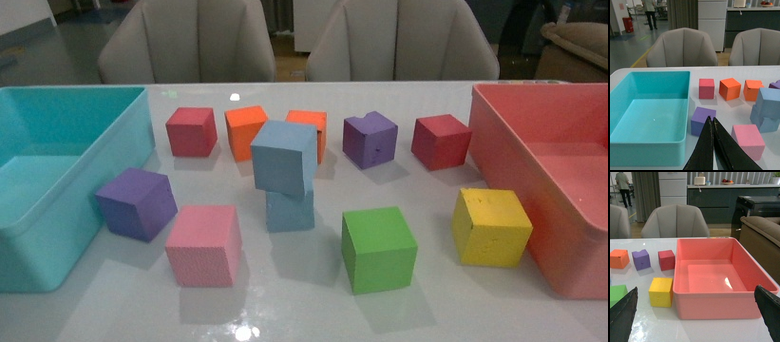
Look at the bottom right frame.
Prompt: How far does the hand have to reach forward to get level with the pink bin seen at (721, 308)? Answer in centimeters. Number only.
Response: 16.2

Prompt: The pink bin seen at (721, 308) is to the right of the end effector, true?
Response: yes

